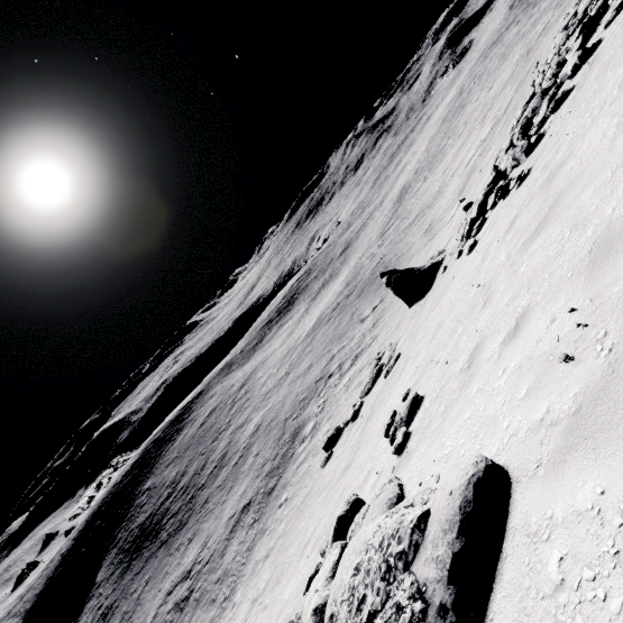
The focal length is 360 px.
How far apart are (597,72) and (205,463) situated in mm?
39164

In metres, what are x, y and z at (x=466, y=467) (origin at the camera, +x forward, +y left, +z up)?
(3.00, -1.28, -1.29)

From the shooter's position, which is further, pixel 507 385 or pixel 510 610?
pixel 507 385

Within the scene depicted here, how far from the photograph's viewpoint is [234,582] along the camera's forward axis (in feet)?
58.3

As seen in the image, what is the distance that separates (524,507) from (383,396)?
9882 millimetres

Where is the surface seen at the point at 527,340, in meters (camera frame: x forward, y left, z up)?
(3.73, -2.25, -0.30)

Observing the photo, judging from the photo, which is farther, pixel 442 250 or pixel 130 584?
pixel 130 584

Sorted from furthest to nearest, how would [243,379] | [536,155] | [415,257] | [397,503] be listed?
1. [243,379]
2. [415,257]
3. [536,155]
4. [397,503]

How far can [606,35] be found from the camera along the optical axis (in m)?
8.97

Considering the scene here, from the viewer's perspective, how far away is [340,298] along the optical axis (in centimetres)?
3440

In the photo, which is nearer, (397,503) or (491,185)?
(397,503)

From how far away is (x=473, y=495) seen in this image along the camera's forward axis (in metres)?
2.73

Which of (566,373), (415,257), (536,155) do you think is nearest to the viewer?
(566,373)

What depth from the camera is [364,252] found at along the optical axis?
43.5 meters

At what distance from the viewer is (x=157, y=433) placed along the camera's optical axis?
62160 millimetres

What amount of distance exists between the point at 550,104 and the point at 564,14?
2430cm

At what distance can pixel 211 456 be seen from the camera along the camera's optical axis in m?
36.4

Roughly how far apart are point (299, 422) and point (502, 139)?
2158 centimetres

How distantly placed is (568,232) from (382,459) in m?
5.53

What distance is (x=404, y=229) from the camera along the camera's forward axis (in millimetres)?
32189

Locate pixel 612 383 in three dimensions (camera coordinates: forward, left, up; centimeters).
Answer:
(224, -189, -45)

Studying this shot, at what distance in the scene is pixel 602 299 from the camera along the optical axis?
2845 mm

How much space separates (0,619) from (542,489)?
280ft
